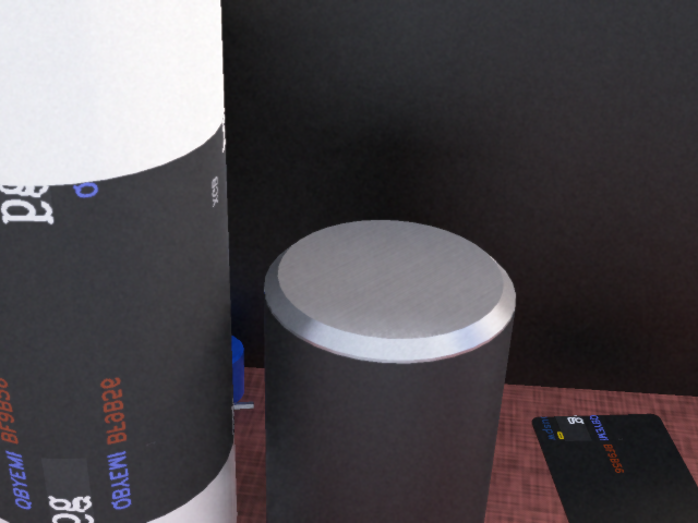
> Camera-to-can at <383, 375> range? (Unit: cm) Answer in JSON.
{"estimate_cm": 26.4}
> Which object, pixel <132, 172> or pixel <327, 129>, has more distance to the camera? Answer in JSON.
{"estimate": "pixel <327, 129>"}
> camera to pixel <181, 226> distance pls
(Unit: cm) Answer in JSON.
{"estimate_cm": 26.0}
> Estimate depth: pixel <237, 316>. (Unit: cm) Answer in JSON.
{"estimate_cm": 41.8}
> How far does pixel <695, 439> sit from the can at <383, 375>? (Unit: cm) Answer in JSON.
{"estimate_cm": 19.3}
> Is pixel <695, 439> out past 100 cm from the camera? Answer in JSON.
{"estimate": false}
